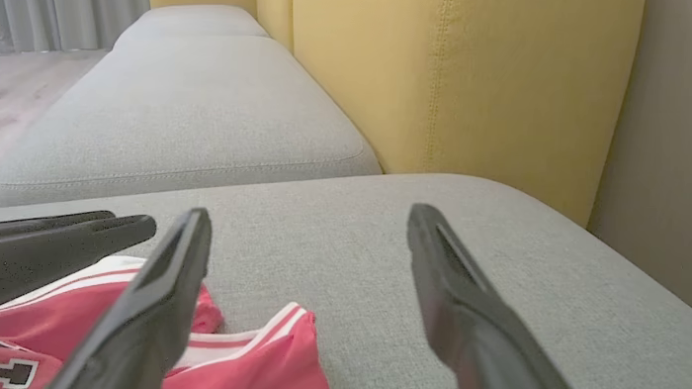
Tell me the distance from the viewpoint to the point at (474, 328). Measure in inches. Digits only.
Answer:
3.1
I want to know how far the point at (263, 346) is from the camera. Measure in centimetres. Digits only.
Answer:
23.8
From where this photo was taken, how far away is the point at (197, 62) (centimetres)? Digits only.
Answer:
108.8
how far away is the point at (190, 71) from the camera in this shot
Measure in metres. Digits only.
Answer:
1.002
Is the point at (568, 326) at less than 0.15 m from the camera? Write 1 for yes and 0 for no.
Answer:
0
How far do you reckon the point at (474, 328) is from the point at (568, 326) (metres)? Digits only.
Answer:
0.289
